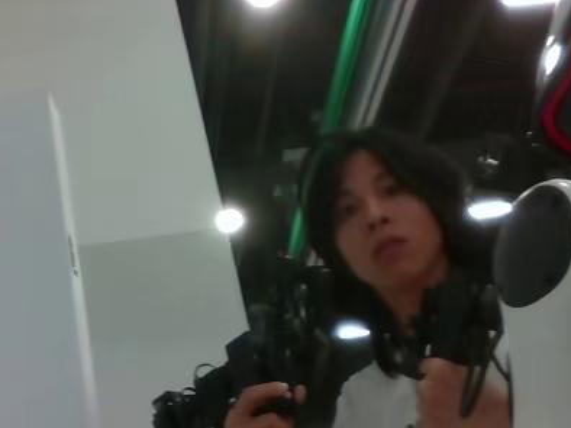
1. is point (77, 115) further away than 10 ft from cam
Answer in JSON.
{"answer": false}
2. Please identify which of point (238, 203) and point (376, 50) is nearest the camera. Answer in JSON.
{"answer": "point (376, 50)"}
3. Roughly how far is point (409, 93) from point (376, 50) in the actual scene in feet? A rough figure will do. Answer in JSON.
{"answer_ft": 4}
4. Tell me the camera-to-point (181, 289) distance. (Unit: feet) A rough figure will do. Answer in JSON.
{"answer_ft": 6}
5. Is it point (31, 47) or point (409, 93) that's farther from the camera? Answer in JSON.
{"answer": "point (409, 93)"}
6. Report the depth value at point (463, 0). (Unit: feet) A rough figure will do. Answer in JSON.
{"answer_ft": 13}
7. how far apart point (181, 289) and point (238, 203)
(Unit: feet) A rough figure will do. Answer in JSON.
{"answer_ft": 11}
